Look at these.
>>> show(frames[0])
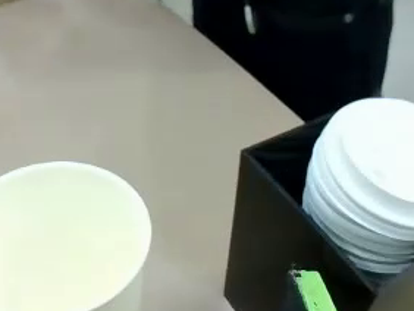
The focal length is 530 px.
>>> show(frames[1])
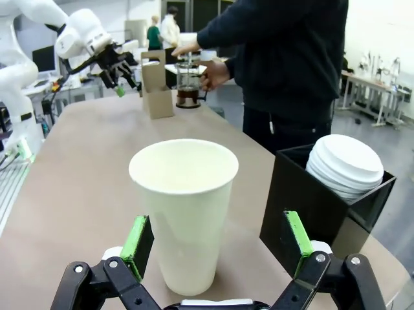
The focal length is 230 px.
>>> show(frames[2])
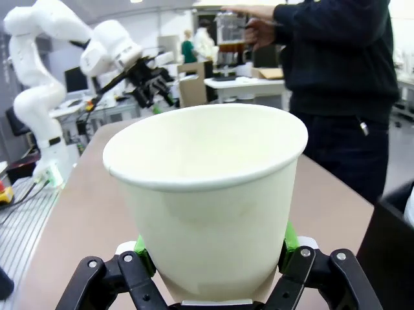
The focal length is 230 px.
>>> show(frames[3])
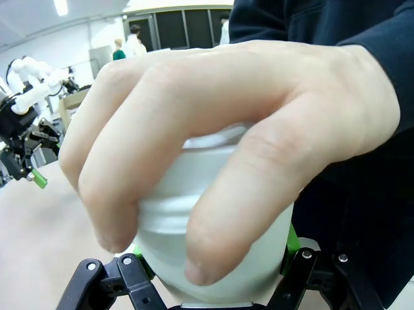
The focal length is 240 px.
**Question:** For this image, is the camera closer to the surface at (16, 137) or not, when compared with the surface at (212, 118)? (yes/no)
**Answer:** No.

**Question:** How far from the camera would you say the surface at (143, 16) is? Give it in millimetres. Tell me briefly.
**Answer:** Depth: 5583 millimeters.

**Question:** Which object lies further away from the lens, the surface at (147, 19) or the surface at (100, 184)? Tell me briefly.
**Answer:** The surface at (147, 19), by depth.

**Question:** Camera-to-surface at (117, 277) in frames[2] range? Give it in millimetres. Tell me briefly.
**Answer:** The surface at (117, 277) in frames[2] sits about 89 millimeters away.

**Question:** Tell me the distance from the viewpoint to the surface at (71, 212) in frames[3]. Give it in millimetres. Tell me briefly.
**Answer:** Somewhere near 436 millimeters.

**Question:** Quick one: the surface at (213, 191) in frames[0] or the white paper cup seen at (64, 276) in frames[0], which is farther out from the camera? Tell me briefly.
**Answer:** The surface at (213, 191) in frames[0] is farther.

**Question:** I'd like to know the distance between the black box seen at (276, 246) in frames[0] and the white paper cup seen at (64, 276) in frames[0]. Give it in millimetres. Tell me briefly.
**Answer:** About 115 millimeters apart.

